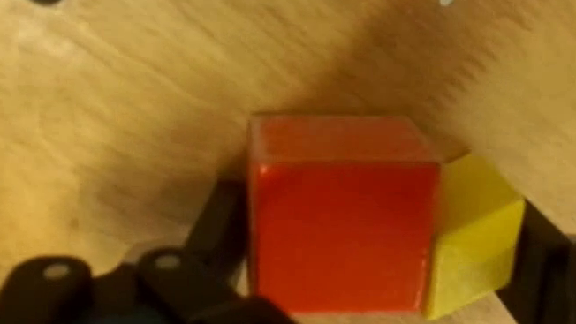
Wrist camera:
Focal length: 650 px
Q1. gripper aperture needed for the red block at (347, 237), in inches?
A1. It's about 1.5 in across.

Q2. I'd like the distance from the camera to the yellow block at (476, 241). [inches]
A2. About 5.4 in from the camera.

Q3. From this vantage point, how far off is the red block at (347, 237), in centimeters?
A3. Its depth is about 13.3 cm.

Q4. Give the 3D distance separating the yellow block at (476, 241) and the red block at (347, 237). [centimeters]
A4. That's roughly 2.8 cm.

